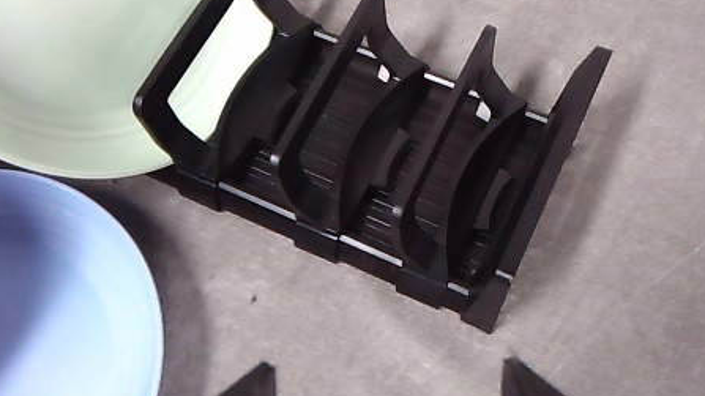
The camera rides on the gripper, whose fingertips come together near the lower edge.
How far off is the blue plate at (16,319) from the hand's fingertips?
Options: 11 in | 7 in
11 in

